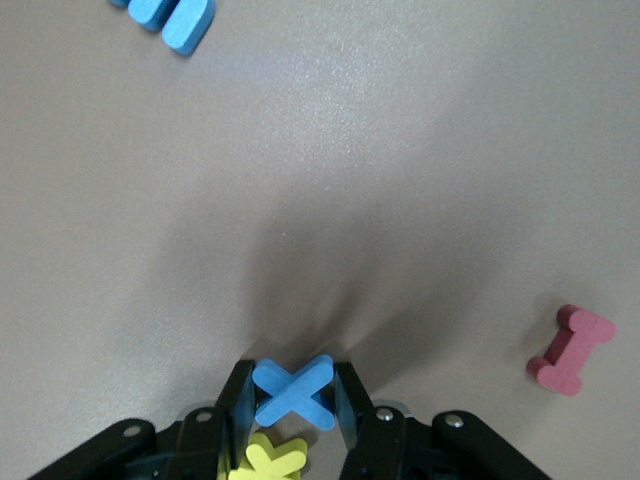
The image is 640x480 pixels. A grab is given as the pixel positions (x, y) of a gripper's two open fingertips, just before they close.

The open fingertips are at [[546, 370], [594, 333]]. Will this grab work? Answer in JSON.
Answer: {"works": false, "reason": "too_narrow"}

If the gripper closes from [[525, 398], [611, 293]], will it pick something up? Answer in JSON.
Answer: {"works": true}

